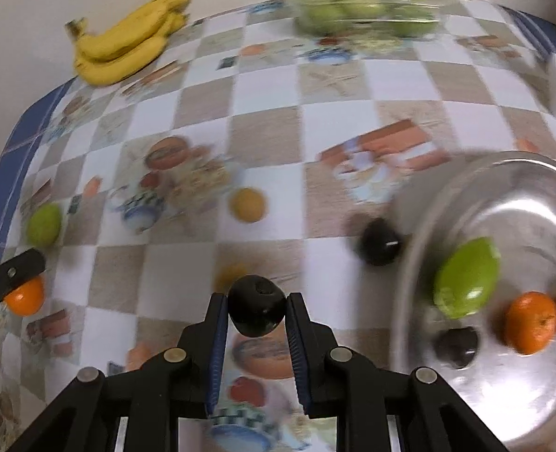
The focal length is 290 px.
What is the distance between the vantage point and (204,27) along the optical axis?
0.349 m

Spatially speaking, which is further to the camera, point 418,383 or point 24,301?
point 24,301

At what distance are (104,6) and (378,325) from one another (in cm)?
58.4

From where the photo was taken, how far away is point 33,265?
13.6 centimetres

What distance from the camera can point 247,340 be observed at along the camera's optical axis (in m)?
0.179

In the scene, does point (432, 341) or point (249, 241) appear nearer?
point (432, 341)

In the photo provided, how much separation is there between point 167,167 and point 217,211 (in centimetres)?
7.6

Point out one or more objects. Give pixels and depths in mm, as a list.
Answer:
- green mango [467, 277]: 133 mm
- dark round fruit [257, 311]: 113 mm
- tan round fruit [249, 204]: 195 mm

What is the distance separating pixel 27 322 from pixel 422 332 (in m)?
0.397

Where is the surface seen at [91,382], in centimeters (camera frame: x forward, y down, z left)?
(5.8, 4.4, 5.0)

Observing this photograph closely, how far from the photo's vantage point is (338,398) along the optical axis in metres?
0.067

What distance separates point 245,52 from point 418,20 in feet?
0.665

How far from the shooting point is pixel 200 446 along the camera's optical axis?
153mm

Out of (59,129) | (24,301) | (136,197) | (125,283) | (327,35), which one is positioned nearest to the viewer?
(24,301)

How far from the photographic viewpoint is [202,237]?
0.216m

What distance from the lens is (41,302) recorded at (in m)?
0.141

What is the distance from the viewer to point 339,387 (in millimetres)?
71

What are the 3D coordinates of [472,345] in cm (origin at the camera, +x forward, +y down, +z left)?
(13.0, 6.9, -11.8)
